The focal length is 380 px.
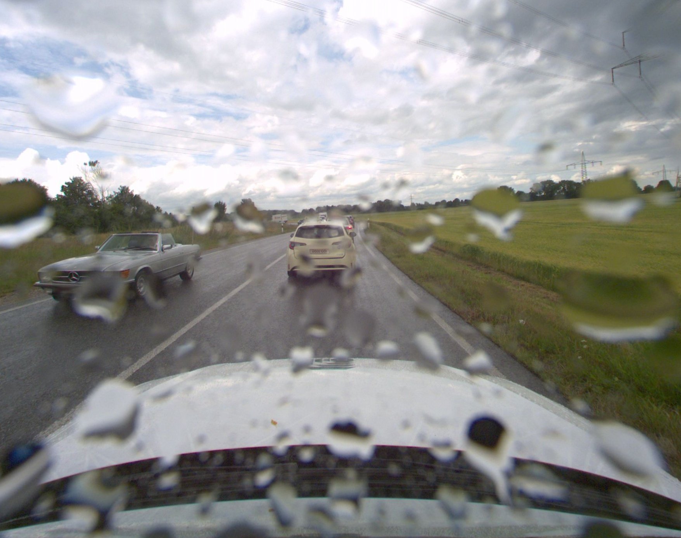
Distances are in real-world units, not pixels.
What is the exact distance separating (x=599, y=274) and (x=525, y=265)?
10.4 feet

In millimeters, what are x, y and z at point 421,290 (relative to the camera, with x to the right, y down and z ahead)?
(1602, 398, 7854)

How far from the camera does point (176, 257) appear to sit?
28.3 feet

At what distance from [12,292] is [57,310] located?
399cm

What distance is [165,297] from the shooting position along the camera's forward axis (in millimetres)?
7513

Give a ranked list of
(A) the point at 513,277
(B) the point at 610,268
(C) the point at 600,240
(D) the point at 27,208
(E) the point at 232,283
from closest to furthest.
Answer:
(E) the point at 232,283 < (B) the point at 610,268 < (A) the point at 513,277 < (C) the point at 600,240 < (D) the point at 27,208

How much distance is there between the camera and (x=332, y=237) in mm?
8911

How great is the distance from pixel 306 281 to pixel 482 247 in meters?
10.4

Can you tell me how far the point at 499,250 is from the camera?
1477 centimetres

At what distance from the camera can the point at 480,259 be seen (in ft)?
53.6

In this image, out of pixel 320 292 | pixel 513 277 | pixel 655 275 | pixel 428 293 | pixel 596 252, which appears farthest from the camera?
pixel 596 252

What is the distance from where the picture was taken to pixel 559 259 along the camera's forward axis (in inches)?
517

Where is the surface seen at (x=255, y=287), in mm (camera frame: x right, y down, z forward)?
(-1906, 385, 8393)

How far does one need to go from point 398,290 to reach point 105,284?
581 centimetres

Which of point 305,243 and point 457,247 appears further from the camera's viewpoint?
point 457,247

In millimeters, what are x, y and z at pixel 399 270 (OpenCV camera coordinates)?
(1609, 5, 10730)

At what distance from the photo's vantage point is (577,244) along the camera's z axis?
58.8 feet

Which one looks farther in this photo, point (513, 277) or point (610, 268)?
point (513, 277)

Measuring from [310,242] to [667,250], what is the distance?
13.5 metres

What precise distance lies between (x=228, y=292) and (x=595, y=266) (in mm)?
10254

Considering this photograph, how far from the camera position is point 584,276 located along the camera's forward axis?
9.78m

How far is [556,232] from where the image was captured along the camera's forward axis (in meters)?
26.0
